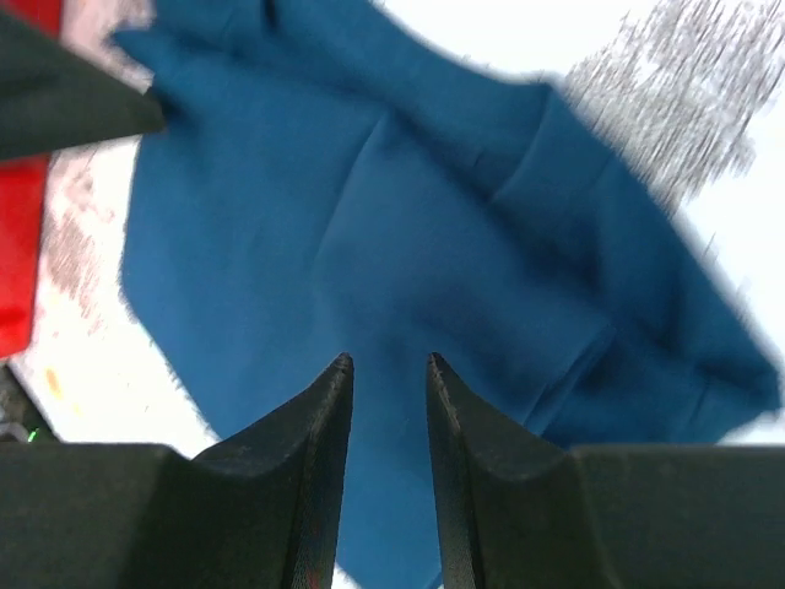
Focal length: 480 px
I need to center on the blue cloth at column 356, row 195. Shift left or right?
From what I can see, left.
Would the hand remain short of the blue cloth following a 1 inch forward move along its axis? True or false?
true
